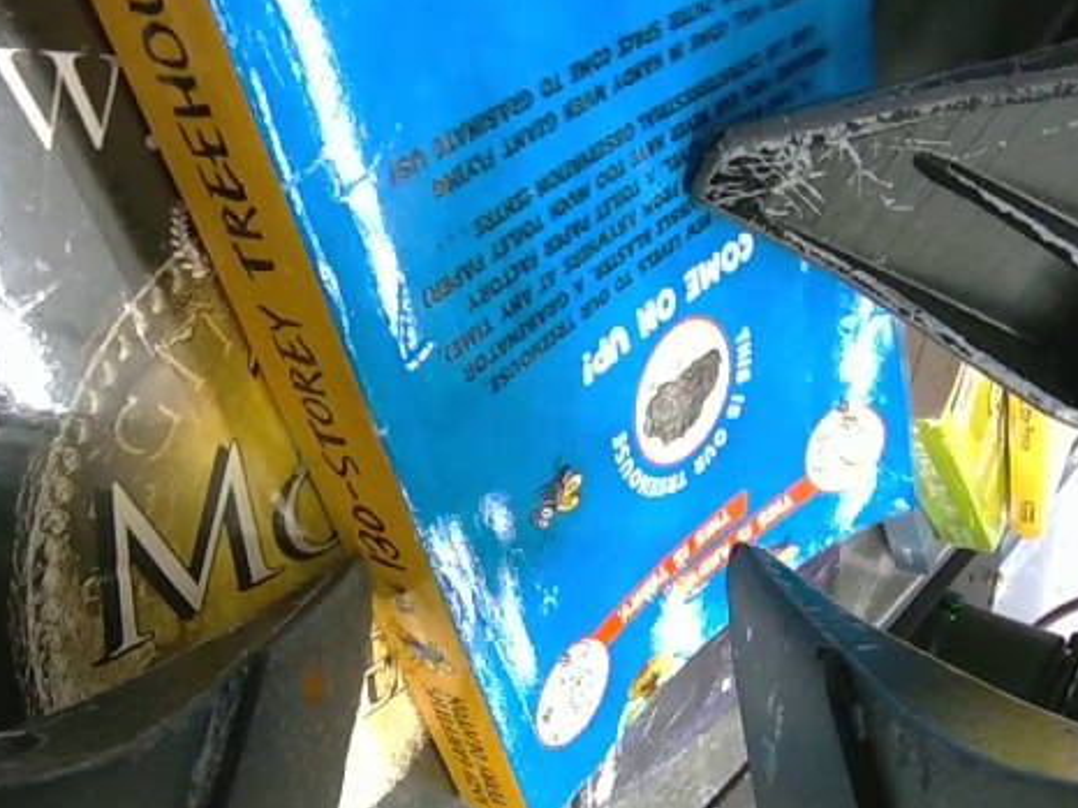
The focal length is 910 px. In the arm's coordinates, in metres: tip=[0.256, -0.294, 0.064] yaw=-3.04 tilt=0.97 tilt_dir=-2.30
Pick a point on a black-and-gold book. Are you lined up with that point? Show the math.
Black-and-gold book: pixel (84, 482)
Spot straight below the gripper: (539, 570)
Gap right in the image ≈ -0.063 m
Gap up in the image ≈ 0.026 m
Image right, in the arm's axes = (cos(yaw), sin(yaw)) = (cos(-3.04), sin(-3.04)) = (-0.995, -0.101)
Image up, in the arm's axes = (-sin(yaw), cos(yaw)) = (0.101, -0.995)
Move = gap right × image right + gap up × image up = -0.063 × (-0.995, -0.101) + 0.026 × (0.101, -0.995) = (0.065, -0.020) m
Goal = tip + move = (0.256, -0.294) + (0.065, -0.020) = (0.321, -0.314) m
Length of the move = √(0.065² + (-0.020)²) = 0.068 m
Lined up (within 0.02 m)? 0.068 ≥ 0.02, so no
